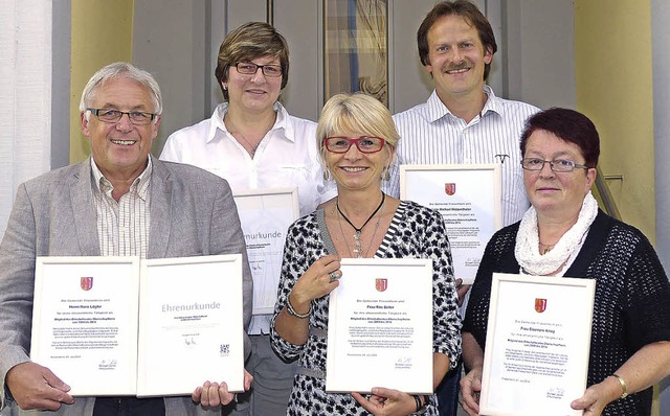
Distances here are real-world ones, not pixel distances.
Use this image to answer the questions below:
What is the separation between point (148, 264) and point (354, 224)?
0.74 metres

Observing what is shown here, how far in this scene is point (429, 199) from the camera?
10.9ft

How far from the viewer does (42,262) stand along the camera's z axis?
276 cm

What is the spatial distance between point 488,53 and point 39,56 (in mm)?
2118

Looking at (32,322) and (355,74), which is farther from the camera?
(355,74)

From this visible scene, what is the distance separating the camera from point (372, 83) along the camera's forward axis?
5.62m

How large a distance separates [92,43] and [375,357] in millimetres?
2809

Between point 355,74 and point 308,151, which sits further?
point 355,74

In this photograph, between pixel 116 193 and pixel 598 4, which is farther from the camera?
pixel 598 4

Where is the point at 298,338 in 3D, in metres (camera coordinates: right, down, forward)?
(-0.13, 0.46, 2.88)

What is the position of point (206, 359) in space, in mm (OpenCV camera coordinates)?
(-426, 503, 2738)

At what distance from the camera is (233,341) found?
2752 mm

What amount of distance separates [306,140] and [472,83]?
80 cm

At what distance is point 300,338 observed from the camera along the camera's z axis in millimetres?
2887

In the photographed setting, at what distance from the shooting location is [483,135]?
148 inches

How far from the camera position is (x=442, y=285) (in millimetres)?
2811

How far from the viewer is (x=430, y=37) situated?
3844 mm

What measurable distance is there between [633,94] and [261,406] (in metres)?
2.50

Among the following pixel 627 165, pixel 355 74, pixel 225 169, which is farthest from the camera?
pixel 355 74

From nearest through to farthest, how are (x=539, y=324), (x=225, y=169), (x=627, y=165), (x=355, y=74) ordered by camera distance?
(x=539, y=324) → (x=225, y=169) → (x=627, y=165) → (x=355, y=74)

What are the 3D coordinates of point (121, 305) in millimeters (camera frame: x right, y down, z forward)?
(-714, 328, 2762)

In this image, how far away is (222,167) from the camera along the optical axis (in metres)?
3.72

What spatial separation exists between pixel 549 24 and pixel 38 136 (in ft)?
11.1
